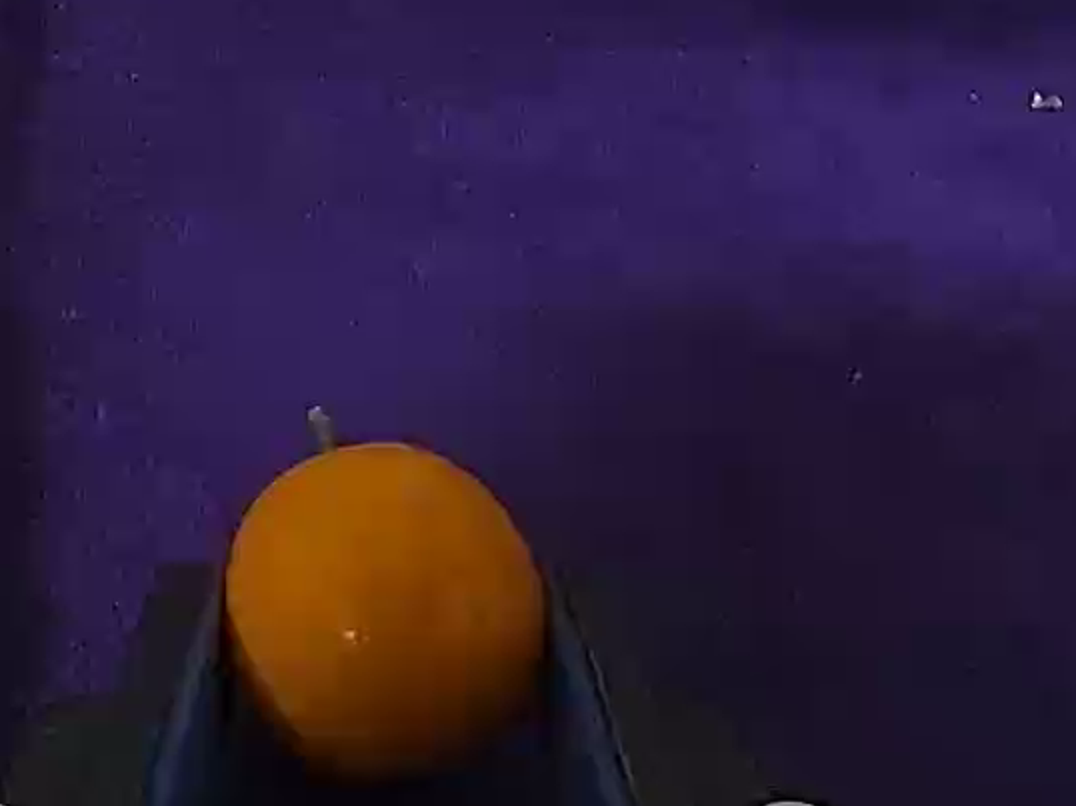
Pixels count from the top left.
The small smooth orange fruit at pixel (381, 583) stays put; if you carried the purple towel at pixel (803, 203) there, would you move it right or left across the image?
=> left
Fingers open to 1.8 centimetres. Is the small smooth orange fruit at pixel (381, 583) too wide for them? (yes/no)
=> yes
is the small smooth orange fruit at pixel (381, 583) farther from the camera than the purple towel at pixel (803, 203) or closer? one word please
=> closer
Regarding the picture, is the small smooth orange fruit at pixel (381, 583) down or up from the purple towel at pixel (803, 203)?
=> down
